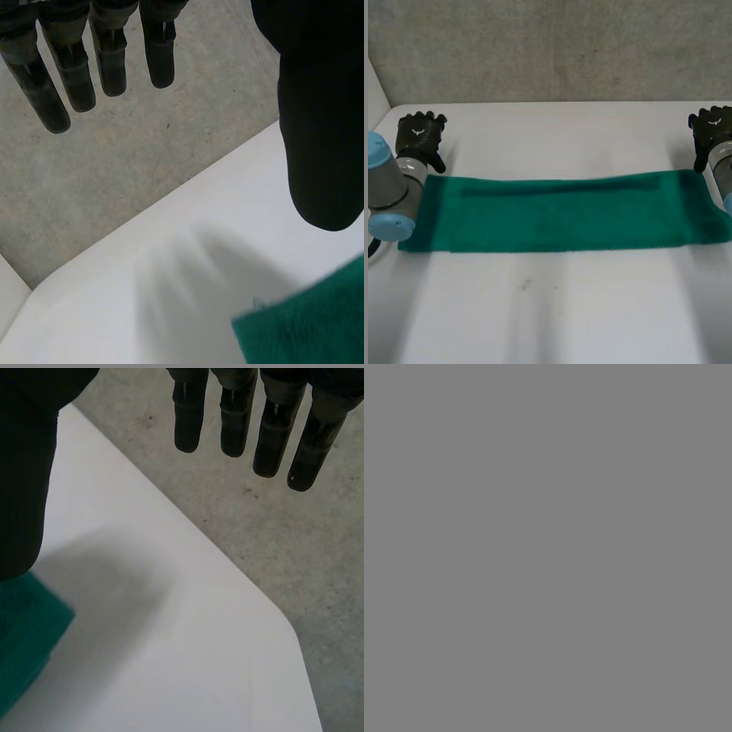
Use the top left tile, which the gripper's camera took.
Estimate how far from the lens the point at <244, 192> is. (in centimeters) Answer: 36.4 centimeters.
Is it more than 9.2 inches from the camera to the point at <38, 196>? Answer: Yes.
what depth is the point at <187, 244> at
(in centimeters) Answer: 32.4 centimeters.
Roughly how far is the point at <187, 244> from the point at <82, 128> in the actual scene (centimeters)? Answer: 28.5 centimeters.
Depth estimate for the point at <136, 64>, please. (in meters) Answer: 0.489 meters.
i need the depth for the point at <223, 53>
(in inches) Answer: 20.2 inches.
